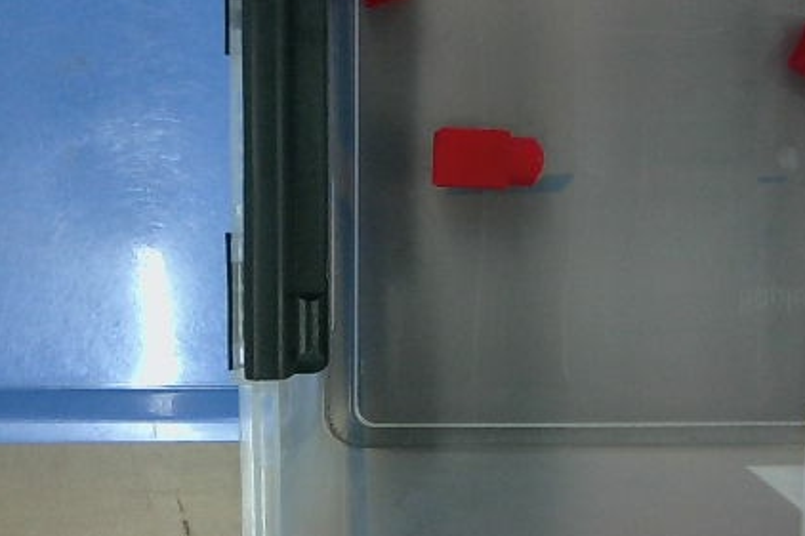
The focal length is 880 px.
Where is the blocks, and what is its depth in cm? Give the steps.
Pixel: (487, 157)
Edge pixels: (487, 190), (489, 129)
Size in pixels = √((489 - 487)² + (190 - 129)²) = 61 px
True size ≈ 3.2 cm
Distance = focal length × true size / size in pixels = 880 × 3.2 / 61 = 46.2 cm
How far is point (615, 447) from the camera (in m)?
0.514
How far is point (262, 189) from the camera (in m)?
0.326
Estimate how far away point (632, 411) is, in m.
0.512
